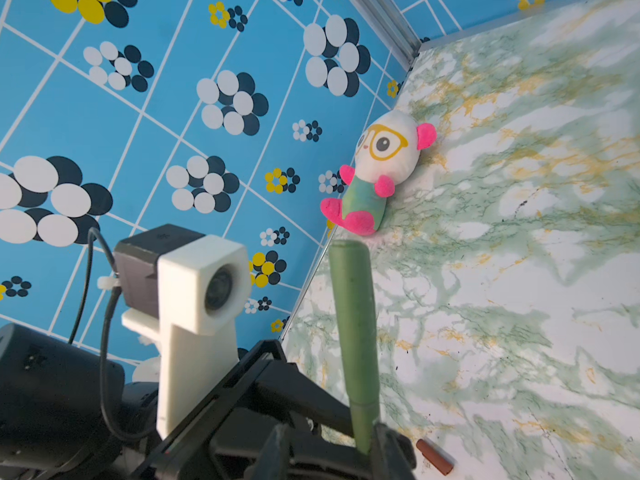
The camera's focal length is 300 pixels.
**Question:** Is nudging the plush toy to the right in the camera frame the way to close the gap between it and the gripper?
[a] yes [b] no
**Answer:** b

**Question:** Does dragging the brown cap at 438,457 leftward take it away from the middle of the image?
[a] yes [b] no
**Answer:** b

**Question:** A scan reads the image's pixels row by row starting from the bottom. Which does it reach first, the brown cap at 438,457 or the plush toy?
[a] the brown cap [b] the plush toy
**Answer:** a

